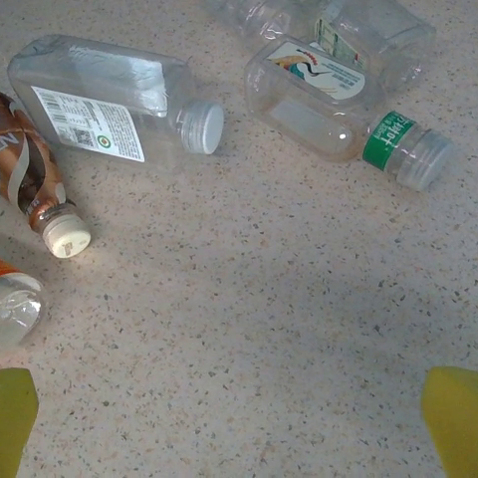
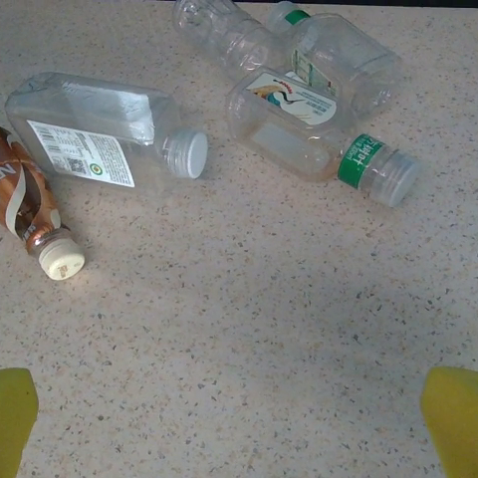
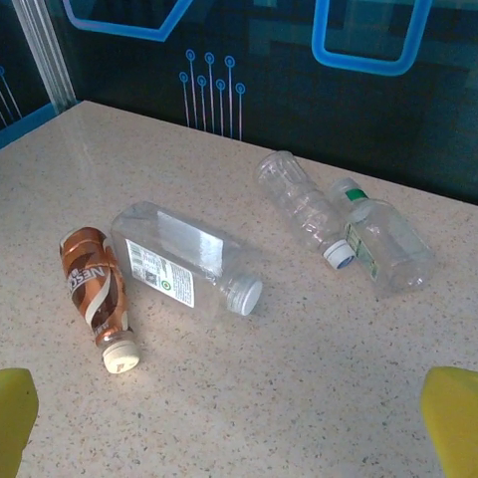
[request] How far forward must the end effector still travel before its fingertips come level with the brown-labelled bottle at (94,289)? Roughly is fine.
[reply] 26 centimetres.
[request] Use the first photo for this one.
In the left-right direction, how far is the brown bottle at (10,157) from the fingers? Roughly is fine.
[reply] Left: 16 centimetres.
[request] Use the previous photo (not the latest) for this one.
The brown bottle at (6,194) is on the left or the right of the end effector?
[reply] Left.
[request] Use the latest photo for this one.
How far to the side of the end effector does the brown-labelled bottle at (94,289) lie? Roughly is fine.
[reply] Left: 13 centimetres.
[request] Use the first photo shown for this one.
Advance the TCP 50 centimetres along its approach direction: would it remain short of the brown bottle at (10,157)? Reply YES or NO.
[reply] NO.
